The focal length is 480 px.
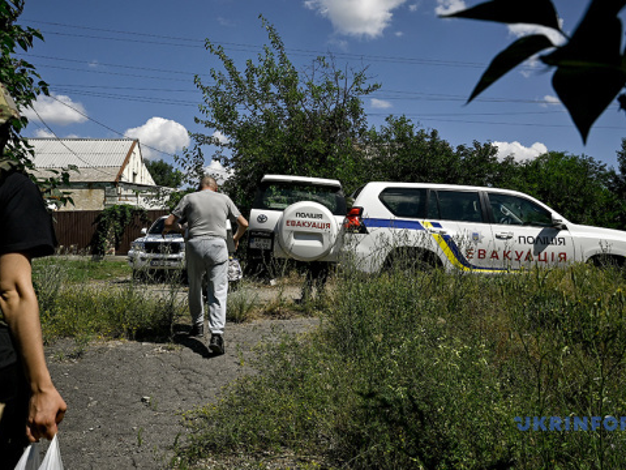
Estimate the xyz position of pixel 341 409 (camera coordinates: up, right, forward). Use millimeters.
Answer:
(-1051, 166, 2927)

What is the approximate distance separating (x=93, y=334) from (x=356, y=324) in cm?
285

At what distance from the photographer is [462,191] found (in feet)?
25.2

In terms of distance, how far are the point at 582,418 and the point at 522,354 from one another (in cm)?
124

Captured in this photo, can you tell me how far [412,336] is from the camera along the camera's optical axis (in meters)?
3.64

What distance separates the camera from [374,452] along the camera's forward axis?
2.51 metres

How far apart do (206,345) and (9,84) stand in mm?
3115

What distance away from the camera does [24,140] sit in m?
4.15

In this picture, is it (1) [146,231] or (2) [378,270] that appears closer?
(2) [378,270]

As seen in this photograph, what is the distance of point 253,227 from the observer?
8330 mm

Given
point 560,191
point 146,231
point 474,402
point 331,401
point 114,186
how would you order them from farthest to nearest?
point 114,186
point 560,191
point 146,231
point 331,401
point 474,402

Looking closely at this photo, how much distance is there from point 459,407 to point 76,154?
38.5 m

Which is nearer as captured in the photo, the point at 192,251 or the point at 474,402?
the point at 474,402

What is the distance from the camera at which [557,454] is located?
7.40 feet

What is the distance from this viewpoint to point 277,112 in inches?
553

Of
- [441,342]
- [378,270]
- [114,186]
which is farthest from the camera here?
[114,186]

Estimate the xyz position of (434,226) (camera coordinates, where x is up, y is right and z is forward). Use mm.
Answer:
(124, 1772, 7183)

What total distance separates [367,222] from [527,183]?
17.4 meters

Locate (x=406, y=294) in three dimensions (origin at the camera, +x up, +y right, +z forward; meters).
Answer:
(-0.57, 0.89, 4.72)

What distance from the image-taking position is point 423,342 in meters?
3.66

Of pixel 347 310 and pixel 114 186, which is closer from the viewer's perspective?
pixel 347 310

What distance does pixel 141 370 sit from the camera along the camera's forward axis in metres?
4.37

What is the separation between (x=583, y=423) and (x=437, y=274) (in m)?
3.15
